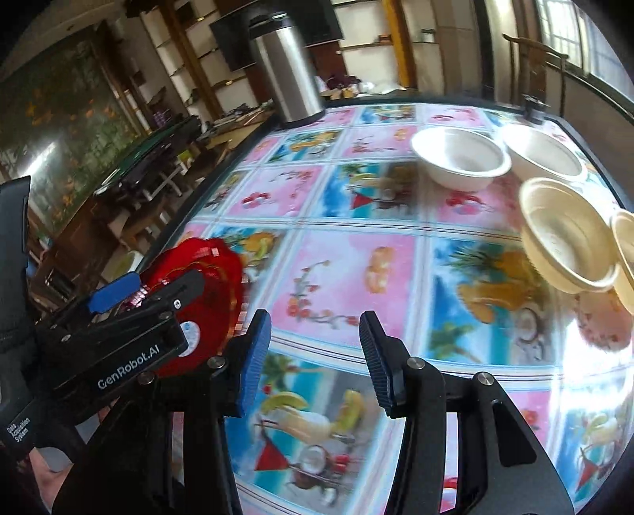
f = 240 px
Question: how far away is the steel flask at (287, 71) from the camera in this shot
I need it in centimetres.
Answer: 43.6 cm

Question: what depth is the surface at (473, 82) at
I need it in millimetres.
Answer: 1388 mm

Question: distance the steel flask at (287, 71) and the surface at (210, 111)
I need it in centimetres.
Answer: 271.7 cm

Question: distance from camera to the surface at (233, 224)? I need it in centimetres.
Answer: 34.4 cm

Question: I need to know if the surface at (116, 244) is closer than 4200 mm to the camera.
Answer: Yep

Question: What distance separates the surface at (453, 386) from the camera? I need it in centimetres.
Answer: 6.7 cm

